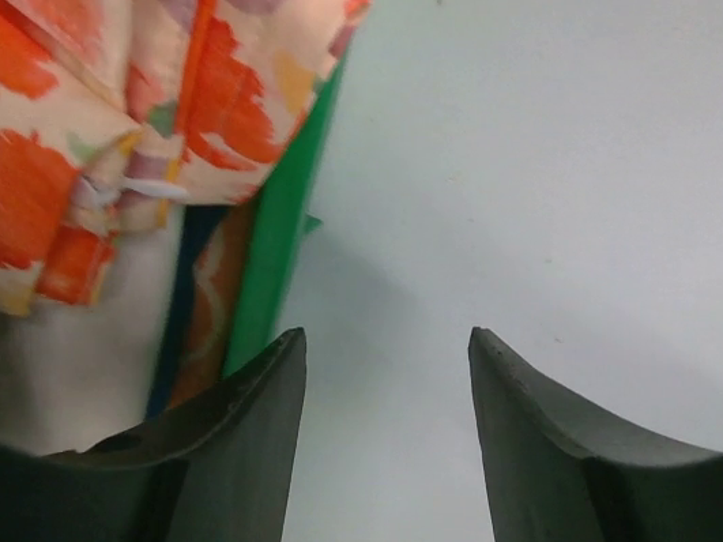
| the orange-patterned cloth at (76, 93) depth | 10 centimetres |
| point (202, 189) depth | 12 centimetres |
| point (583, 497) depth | 6 centimetres |
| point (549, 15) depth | 17 centimetres |
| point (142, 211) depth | 13 centimetres |
